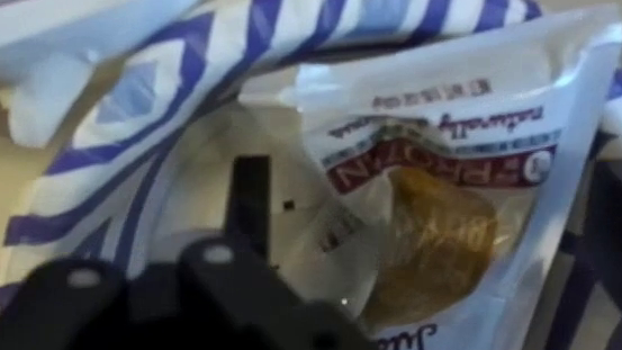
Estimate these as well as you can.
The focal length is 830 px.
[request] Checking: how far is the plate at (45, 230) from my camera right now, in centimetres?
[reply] Roughly 15.2 centimetres.
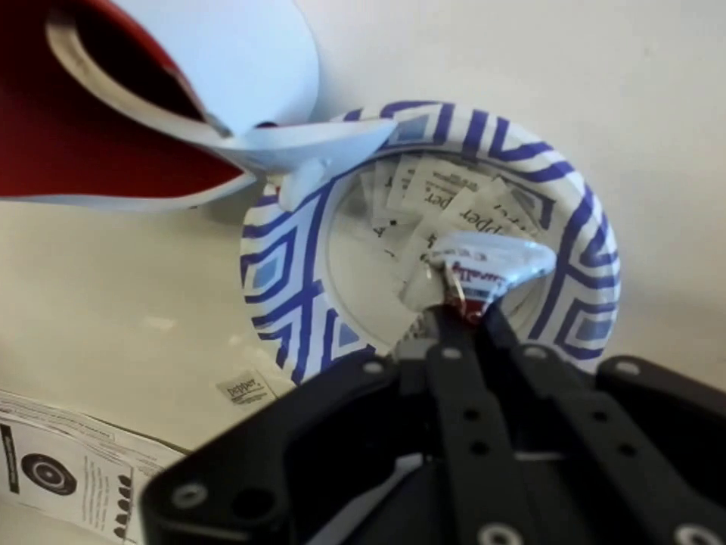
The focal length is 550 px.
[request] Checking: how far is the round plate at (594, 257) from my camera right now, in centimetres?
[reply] Roughly 18.8 centimetres.
